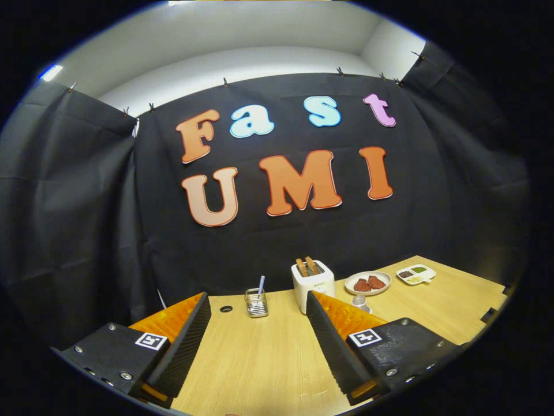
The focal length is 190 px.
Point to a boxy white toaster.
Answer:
(313, 284)

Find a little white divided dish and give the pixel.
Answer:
[416, 274]

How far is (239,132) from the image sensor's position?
84.1 centimetres

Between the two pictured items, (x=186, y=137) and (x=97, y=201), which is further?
(x=186, y=137)

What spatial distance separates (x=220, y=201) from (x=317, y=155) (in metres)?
0.504

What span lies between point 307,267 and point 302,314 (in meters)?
0.202

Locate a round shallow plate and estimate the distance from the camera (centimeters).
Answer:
[368, 282], 62.2 centimeters

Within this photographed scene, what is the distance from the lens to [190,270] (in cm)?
80.6

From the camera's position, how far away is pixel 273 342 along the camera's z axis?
1.315 ft

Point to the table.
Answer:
[253, 358]

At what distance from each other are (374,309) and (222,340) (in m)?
0.487

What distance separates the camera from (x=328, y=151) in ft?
2.721

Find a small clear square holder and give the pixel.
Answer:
(257, 303)

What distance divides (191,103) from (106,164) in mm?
620

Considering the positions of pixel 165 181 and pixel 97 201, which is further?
pixel 165 181

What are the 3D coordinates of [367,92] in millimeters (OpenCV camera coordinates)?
(593, -827, 866)

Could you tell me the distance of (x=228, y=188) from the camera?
82.4 cm

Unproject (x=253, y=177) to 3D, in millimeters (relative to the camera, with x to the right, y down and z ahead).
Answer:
(-102, -158, 827)

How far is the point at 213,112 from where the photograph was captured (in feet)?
2.786

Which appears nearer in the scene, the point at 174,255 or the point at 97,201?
the point at 97,201

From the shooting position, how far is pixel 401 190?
829mm

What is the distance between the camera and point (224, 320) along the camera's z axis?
53.9cm
